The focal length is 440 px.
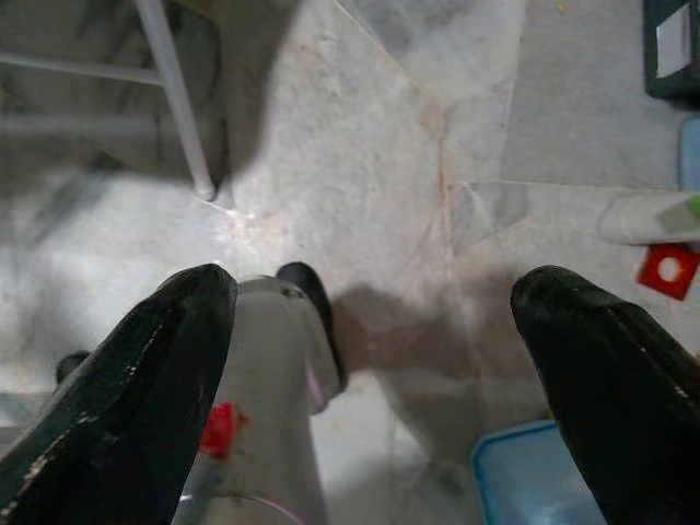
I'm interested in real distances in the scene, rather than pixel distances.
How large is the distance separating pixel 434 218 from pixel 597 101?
0.931 feet

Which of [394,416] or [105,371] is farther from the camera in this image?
[394,416]

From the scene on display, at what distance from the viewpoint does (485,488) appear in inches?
23.46

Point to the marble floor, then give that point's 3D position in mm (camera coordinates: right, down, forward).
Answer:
[361,164], at (14, -126, 607)

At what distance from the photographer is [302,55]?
0.602 metres

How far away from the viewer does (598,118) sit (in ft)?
2.030

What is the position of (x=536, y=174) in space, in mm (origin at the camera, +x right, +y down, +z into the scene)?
(258, -115, 617)

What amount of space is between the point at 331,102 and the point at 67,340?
483mm

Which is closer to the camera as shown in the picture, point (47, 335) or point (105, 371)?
point (105, 371)

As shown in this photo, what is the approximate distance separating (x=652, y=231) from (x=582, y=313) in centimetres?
56.2

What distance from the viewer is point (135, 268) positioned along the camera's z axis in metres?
0.597

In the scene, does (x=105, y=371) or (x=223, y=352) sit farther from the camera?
(x=223, y=352)

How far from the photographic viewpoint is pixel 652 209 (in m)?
0.527

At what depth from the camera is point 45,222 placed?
0.592 metres

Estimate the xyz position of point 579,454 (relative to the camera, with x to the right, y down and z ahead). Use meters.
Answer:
(0.041, 0.036, 0.080)

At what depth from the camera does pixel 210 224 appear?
23.64 inches

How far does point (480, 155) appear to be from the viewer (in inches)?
24.15

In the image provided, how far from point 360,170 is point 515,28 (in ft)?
0.967
